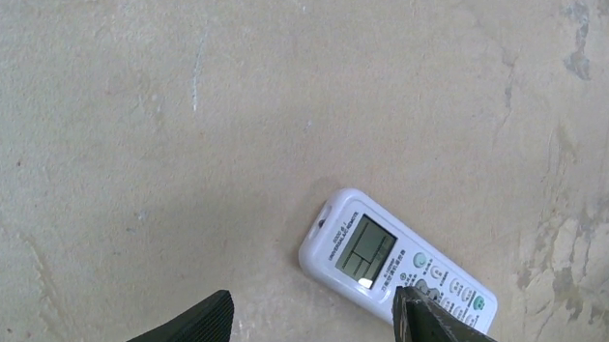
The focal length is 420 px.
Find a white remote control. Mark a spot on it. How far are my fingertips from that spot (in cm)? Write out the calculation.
Where the fingertips would meet: pixel (318, 293), depth ~ 14.8 cm
White remote control: pixel (363, 254), depth ~ 20.9 cm
Ahead = object depth - fingertip depth = 20.9 - 14.8 = 6.1 cm
Right of the fingertips ~ 1.9 cm
Down from the fingertips ~ -0.9 cm
Total distance = sqrt(ahead**2 + right**2 + down**2) = sqrt(6.1**2 + 1.9**2 + (-0.9)**2) = 6.5 cm
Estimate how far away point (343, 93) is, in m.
0.223
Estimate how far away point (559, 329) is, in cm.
32.1
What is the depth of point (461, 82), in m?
0.261
